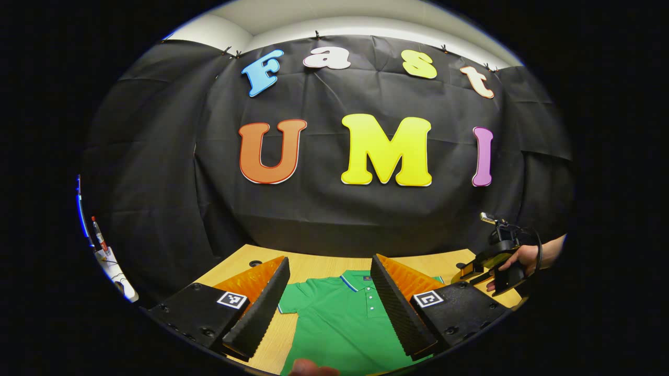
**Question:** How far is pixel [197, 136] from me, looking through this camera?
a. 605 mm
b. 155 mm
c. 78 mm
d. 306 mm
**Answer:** a

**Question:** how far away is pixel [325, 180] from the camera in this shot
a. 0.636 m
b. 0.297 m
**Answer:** a

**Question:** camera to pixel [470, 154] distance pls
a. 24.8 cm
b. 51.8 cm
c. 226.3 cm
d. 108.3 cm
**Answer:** b

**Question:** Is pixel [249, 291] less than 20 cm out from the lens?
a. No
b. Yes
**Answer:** b

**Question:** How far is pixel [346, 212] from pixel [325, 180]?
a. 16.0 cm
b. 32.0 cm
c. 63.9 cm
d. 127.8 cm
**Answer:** a

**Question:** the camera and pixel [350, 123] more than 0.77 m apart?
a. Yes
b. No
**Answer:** b

